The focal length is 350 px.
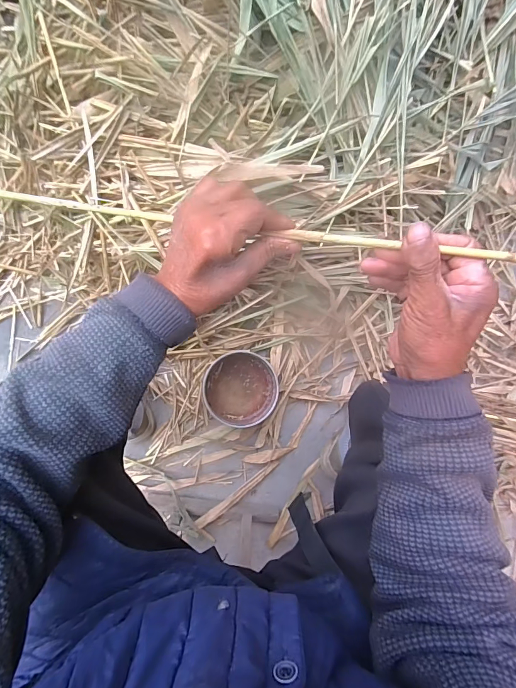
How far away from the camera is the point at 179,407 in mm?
806

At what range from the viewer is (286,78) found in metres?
0.59

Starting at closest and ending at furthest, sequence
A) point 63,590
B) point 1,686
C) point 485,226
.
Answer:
point 1,686 < point 63,590 < point 485,226

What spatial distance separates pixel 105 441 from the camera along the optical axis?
0.980ft

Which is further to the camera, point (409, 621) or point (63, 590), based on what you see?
point (63, 590)

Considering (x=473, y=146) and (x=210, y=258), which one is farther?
(x=473, y=146)

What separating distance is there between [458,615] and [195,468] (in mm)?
622

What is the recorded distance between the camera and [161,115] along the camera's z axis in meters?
0.67

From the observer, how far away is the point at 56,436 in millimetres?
269

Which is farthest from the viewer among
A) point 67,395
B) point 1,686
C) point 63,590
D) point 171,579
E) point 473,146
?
point 473,146

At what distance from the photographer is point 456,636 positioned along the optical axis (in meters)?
0.27

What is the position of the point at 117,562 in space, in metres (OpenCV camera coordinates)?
(-0.135, 0.210, 0.339)

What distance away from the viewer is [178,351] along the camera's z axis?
789 millimetres

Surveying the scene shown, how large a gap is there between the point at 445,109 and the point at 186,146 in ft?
1.69

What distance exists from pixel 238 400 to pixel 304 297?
0.932 feet

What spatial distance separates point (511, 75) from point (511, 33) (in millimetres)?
71

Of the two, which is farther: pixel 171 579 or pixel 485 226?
pixel 485 226

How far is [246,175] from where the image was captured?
1.886ft

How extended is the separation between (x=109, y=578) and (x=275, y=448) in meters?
0.51

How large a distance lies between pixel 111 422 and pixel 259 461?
56.7 cm

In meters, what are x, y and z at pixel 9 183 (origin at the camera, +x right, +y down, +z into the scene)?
(-0.512, -0.331, 0.728)

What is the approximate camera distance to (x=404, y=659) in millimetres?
281

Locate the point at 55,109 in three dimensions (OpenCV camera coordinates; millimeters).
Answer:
(-364, -422, 638)
